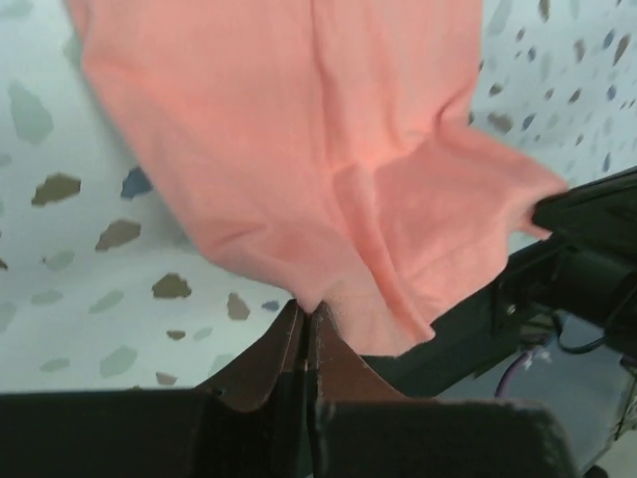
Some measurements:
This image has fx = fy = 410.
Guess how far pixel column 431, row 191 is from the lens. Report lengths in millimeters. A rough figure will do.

230 mm

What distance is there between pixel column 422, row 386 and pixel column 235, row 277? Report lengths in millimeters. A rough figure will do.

215 mm

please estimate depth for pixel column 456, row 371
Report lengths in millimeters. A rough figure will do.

375 mm

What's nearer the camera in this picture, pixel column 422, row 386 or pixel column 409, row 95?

Pixel column 409, row 95

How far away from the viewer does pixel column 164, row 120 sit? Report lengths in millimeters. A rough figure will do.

174 mm

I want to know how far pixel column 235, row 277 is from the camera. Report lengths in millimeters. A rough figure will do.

227 mm

